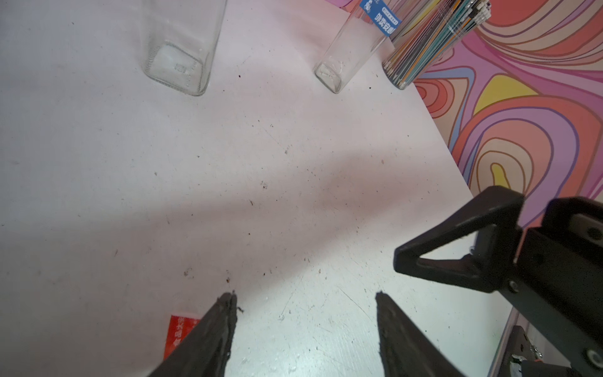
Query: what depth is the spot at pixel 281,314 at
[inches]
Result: Approximately 7.0 inches.
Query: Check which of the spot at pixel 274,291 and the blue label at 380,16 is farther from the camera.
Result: The blue label at 380,16.
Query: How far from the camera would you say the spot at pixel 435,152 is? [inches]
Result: Approximately 19.4 inches.
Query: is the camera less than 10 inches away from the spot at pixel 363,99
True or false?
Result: False.
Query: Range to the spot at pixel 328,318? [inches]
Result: Approximately 7.9 inches.
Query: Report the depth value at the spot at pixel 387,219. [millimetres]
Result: Approximately 303 millimetres.
